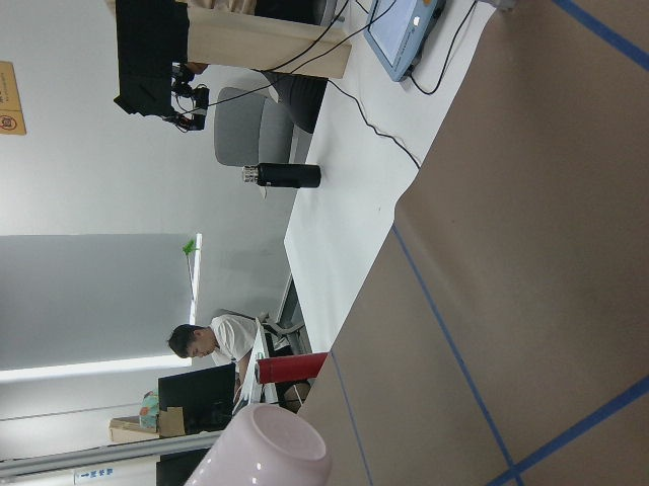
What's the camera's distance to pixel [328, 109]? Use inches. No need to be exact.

52 in.

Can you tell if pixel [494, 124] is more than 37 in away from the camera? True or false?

False.

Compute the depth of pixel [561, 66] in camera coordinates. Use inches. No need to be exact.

18 in.

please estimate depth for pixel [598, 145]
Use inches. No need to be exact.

17 in.

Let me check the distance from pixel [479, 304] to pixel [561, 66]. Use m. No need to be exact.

0.28 m.

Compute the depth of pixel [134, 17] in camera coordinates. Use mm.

1007 mm.

